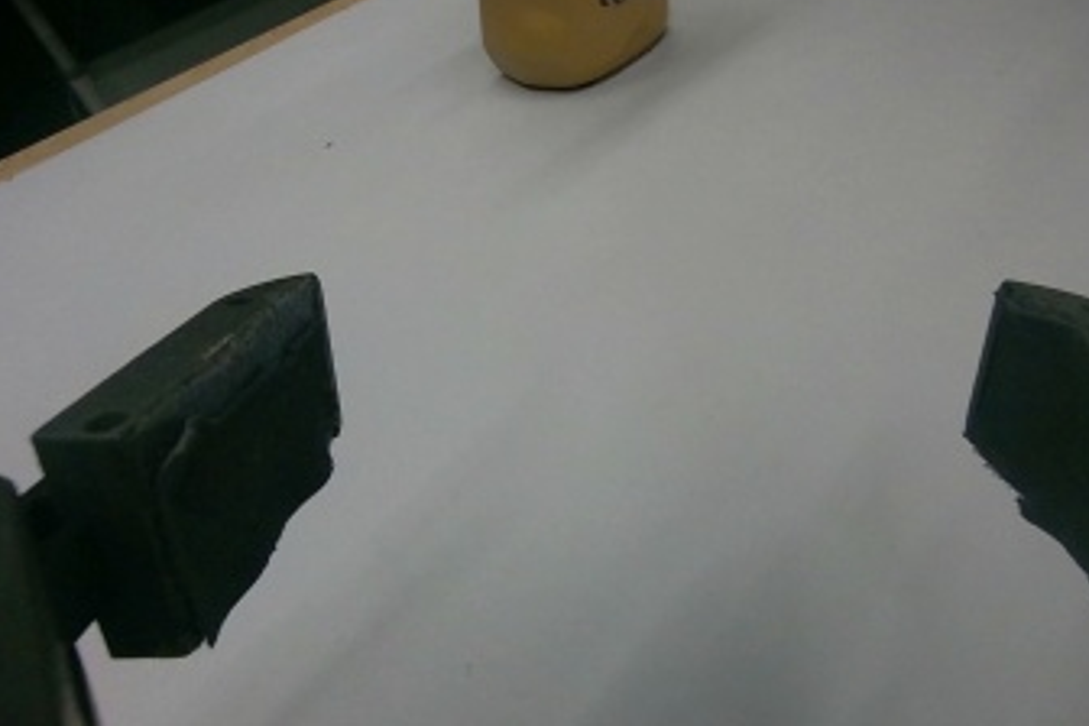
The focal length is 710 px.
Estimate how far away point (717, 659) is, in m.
0.127
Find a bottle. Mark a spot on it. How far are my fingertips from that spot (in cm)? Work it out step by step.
Where the fingertips would meet: at (665, 349), depth ≈ 11.2 cm
Bottle: at (572, 1), depth ≈ 26.9 cm
Forward = object depth − fingertip depth = 26.9 − 11.2 = 15.7 cm
Right of the fingertips ≈ -2.2 cm
Down from the fingertips ≈ -13.1 cm
Total distance = √(forward² + right² + down²) = √(15.7² + (-2.2)² + (-13.1)²) = 20.6 cm
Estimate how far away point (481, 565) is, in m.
0.148
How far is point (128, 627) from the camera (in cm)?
6.8
